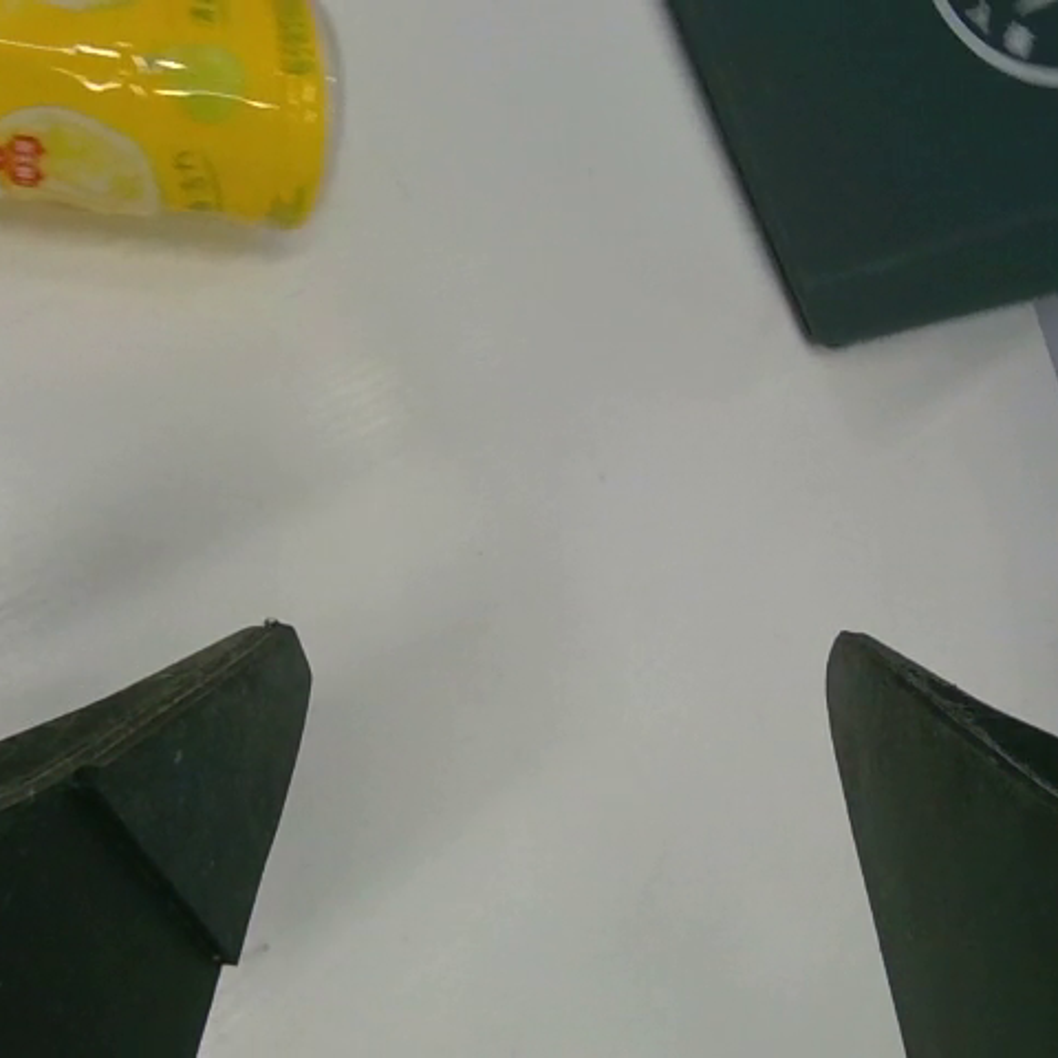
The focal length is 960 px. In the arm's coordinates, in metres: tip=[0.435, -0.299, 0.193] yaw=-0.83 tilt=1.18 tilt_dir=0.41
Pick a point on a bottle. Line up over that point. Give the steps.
Bottle: pixel (142, 109)
Spot straight below the gripper: (223, 676)
Gap right in the image ≈ -0.049 m
Gap up in the image ≈ 0.137 m
Image right, in the arm's axes = (cos(yaw), sin(yaw)) = (cos(-0.83), sin(-0.83)) = (0.675, -0.738)
Image up, in the arm's axes = (-sin(yaw), cos(yaw)) = (0.738, 0.675)
Move = gap right × image right + gap up × image up = -0.049 × (0.675, -0.738) + 0.137 × (0.738, 0.675) = (0.068, 0.129) m
New position = tip + move = (0.435, -0.299) + (0.068, 0.129) = (0.503, -0.170) m
Length of the move = √(0.068² + 0.129²) = 0.146 m
Lined up already (within 0.02 m)? 0.146 ≥ 0.02, so no
